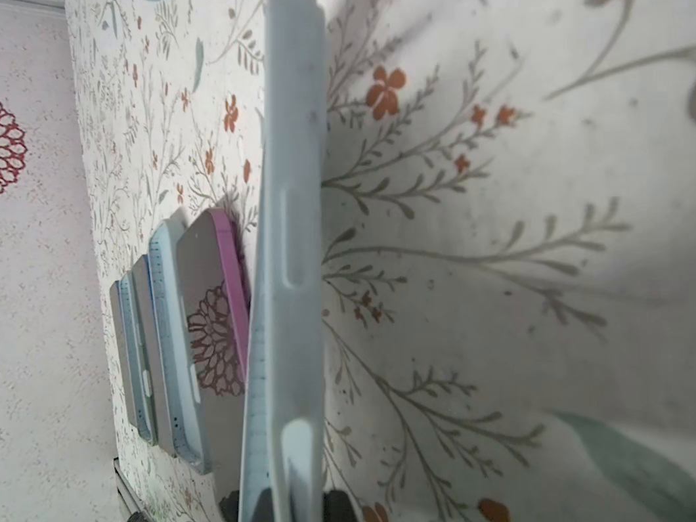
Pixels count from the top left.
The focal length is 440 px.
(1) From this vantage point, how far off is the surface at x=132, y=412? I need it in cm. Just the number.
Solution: 47.6
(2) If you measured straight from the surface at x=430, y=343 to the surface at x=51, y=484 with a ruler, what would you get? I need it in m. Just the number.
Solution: 0.764
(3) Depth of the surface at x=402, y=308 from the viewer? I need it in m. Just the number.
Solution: 0.122
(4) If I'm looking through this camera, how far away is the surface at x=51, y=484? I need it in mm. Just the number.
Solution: 630
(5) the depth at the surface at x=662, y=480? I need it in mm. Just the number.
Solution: 78
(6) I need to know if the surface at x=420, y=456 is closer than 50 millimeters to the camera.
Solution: No.
